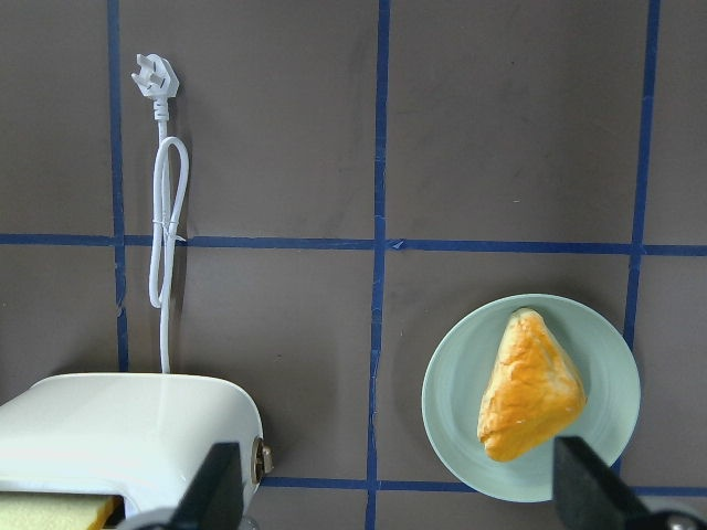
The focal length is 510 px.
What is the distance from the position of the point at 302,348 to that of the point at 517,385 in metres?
0.199

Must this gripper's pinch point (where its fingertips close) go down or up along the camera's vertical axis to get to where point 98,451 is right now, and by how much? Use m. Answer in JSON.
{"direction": "down", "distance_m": 0.067}

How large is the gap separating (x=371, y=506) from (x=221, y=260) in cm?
28.6

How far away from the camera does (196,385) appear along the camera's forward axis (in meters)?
0.446

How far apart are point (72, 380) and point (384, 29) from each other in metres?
0.425

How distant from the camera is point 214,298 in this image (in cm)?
48.6

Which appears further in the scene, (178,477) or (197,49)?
(197,49)

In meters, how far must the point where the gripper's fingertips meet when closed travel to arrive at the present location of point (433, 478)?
0.383

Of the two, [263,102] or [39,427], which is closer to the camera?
[39,427]

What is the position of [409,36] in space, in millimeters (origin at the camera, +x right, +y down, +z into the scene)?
(43, -198, 449)

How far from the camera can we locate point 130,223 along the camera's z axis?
48.0cm

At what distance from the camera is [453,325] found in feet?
1.585

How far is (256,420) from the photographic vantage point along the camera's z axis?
18.73 inches

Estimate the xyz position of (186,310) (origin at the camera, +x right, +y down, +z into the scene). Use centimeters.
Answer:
(-16.6, 4.7, 48.9)

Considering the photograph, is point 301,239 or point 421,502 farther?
point 421,502

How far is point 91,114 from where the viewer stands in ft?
1.530

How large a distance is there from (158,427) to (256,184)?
8.75 inches

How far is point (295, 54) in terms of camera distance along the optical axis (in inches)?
17.87

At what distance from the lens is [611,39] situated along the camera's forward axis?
0.445m

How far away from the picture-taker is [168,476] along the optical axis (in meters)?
0.340

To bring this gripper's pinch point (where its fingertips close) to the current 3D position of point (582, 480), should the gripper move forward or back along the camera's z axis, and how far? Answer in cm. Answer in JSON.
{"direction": "back", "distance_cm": 3.3}

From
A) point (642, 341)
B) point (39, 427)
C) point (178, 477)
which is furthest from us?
point (642, 341)

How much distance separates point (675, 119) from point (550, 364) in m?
0.245

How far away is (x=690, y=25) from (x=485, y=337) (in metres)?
0.327

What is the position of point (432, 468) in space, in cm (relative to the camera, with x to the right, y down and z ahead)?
(7.1, 20.4, 50.3)

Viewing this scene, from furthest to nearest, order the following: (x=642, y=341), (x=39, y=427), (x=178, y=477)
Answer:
(x=642, y=341), (x=39, y=427), (x=178, y=477)

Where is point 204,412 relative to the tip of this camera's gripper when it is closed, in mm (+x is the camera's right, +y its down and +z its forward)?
(-134, 60, 247)
